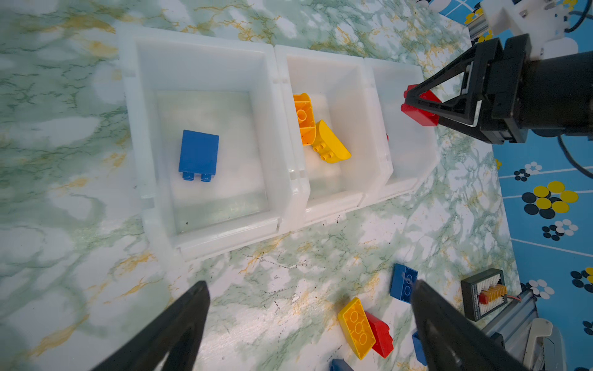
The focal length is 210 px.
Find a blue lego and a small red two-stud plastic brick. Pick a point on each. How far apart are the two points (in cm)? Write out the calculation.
Blue lego: at (198, 156), depth ≈ 20.2 cm
Small red two-stud plastic brick: at (384, 345), depth ≈ 27.9 cm
Gap in the image plane ≈ 31.2 cm
Depth gap = 27.9 − 20.2 = 7.7 cm
Straight-line distance = √(gap in the image plane² + depth gap²) = √(31.2² + 7.7²) = 32.1 cm
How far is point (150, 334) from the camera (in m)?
0.06
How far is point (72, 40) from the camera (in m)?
0.20
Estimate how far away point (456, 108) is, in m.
0.20
